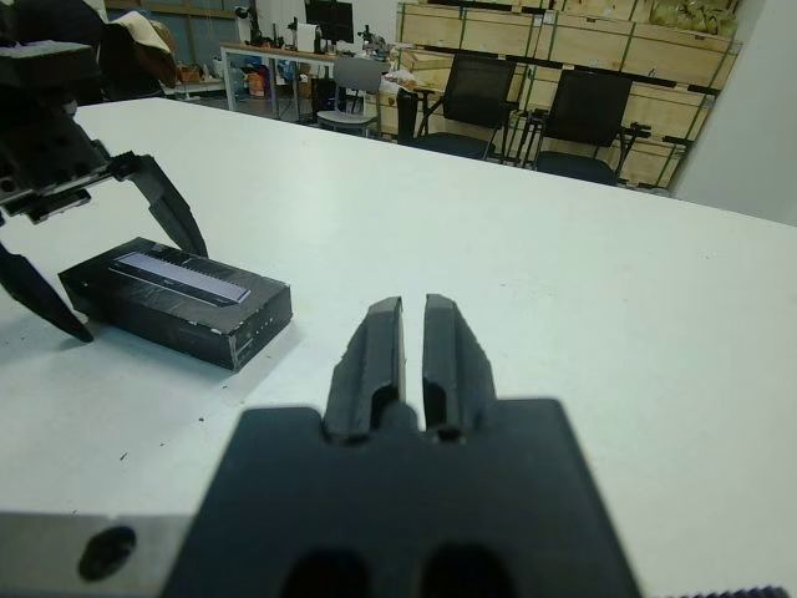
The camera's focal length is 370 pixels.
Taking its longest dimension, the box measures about 127 millimeters.
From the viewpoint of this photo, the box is 207 millimeters away.
